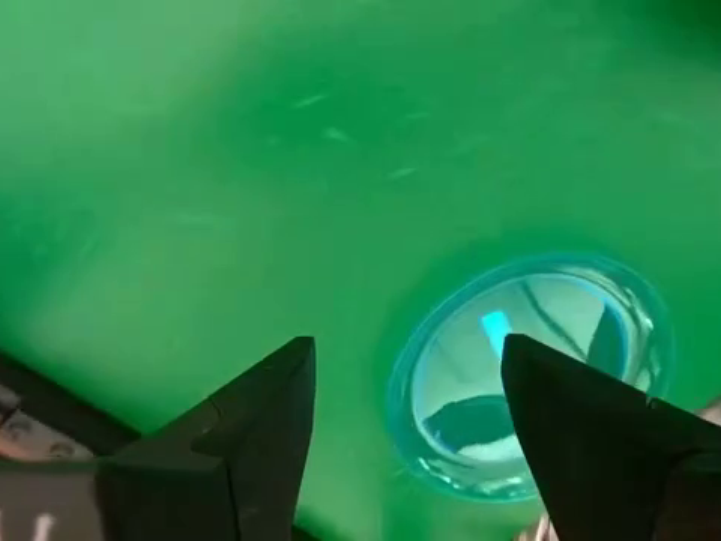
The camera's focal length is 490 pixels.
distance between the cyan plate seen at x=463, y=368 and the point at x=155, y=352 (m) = 0.162
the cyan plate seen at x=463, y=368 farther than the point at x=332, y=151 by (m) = 0.060
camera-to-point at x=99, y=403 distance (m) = 0.242
